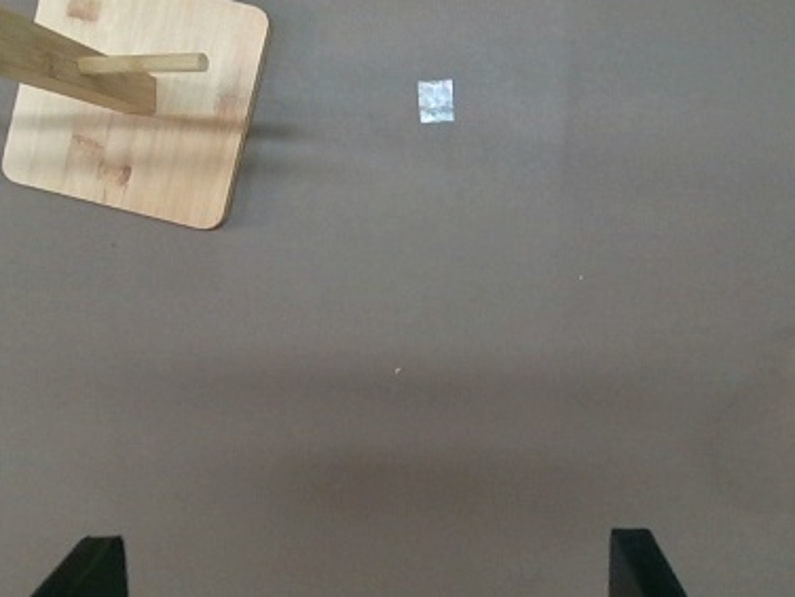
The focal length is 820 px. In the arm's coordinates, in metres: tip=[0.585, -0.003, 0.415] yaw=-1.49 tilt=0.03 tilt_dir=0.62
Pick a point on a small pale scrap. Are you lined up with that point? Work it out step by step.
Small pale scrap: pixel (434, 94)
Going straight down, the gripper lands at: (422, 294)
Offset right in the image ≈ 0.011 m
Offset up in the image ≈ 0.142 m
Image right, in the arm's axes = (cos(yaw), sin(yaw)) = (cos(-1.49), sin(-1.49)) = (0.081, -0.997)
Image up, in the arm's axes = (-sin(yaw), cos(yaw)) = (0.997, 0.081)
Move = offset right × image right + offset up × image up = 0.011 × (0.081, -0.997) + 0.142 × (0.997, 0.081) = (0.142, 0.001) m
Target = tip + move = (0.585, -0.003) + (0.142, 0.001) = (0.727, -0.002) m
Length of the move = √(0.142² + 0.001²) = 0.142 m
Lined up (within 0.02 m)? 0.142 ≥ 0.02, so no
